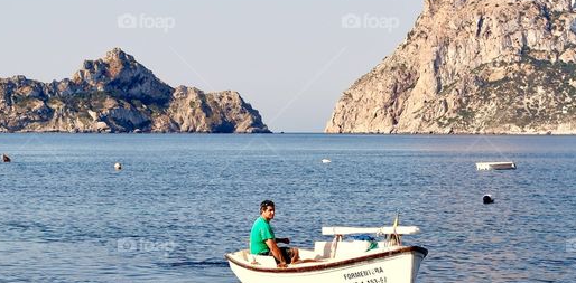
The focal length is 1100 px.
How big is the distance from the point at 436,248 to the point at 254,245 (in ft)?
58.6

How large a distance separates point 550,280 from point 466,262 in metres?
6.41

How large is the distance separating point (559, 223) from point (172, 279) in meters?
36.2

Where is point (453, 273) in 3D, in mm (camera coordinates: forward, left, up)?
(45351, -6895, -5519)

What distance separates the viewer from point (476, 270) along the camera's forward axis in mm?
46475

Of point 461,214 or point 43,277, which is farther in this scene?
point 461,214

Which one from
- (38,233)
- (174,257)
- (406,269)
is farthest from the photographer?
(38,233)

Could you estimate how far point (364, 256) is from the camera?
3603 cm

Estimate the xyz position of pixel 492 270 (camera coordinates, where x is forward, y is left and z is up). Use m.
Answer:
(46.44, -8.75, -5.52)

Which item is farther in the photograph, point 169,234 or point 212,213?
point 212,213

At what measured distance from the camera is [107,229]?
6632 centimetres

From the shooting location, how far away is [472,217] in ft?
250

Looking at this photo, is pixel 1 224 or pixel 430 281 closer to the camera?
pixel 430 281

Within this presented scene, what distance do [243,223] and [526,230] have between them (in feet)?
59.2

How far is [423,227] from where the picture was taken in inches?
2687

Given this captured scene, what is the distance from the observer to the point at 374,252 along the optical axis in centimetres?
3593

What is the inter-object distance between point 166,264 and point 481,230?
79.9 feet

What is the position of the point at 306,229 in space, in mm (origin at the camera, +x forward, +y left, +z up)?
(67590, -1143, -5466)

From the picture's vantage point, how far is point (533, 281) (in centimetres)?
4300

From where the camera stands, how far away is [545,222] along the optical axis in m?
72.8

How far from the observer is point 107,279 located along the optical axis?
43.9 m

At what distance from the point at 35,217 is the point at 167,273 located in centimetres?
3173

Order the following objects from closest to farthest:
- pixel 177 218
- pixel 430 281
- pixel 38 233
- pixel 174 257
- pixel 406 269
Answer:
pixel 406 269
pixel 430 281
pixel 174 257
pixel 38 233
pixel 177 218
